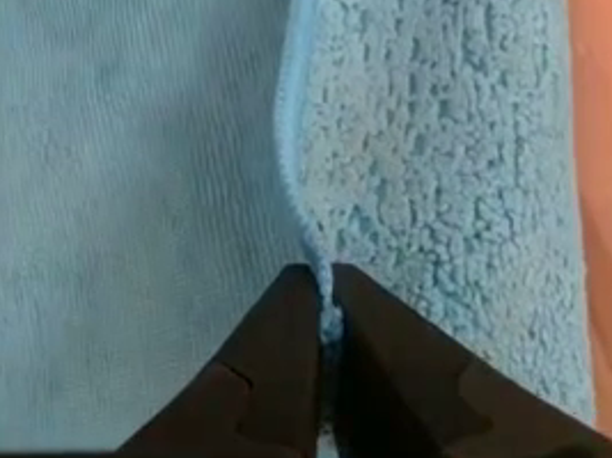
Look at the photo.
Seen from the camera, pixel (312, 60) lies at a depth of 16.4 cm.
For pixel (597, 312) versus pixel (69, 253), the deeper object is pixel (69, 253).
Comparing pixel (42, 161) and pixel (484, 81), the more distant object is pixel (42, 161).
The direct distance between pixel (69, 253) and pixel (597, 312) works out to 12.8 cm.
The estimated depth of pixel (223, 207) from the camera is 17.9 cm.
